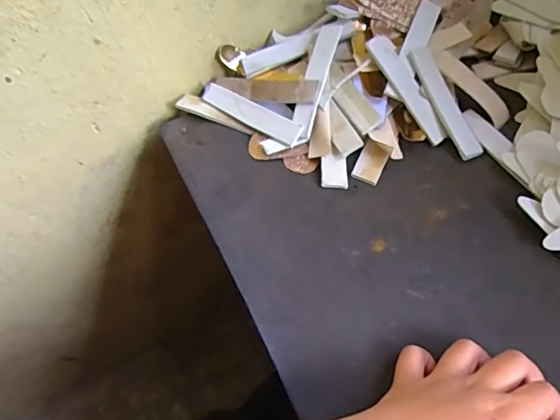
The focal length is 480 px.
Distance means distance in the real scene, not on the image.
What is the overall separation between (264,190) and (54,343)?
1.536 ft

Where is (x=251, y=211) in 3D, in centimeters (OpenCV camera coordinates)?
(-2.2, 0.2, 37.9)

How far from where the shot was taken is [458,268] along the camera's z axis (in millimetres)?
346

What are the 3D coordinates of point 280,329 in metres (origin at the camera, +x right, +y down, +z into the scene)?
(0.000, 0.083, 0.329)

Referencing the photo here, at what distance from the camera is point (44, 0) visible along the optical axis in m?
0.34

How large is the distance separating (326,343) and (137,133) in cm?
27.7

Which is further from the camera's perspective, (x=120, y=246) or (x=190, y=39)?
(x=120, y=246)

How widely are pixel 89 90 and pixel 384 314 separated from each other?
0.30m

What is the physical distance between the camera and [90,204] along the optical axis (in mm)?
511

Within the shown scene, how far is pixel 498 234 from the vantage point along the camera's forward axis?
1.170 feet

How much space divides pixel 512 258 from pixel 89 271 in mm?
478

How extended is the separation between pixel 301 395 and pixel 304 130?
0.689ft

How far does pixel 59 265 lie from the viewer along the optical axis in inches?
22.14

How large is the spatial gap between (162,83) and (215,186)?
0.12 metres

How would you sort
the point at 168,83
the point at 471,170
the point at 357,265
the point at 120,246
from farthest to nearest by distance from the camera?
the point at 120,246 → the point at 168,83 → the point at 471,170 → the point at 357,265

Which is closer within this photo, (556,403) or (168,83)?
(556,403)

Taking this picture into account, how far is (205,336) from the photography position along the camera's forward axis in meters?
0.80

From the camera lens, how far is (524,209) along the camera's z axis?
355 mm

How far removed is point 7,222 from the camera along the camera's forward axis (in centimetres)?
48.0

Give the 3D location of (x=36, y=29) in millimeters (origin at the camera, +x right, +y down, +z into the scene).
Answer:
(-176, -131, 350)

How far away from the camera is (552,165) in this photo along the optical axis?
1.210 ft

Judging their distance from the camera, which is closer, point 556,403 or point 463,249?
point 556,403

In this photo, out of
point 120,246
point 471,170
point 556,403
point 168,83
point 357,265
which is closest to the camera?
point 556,403
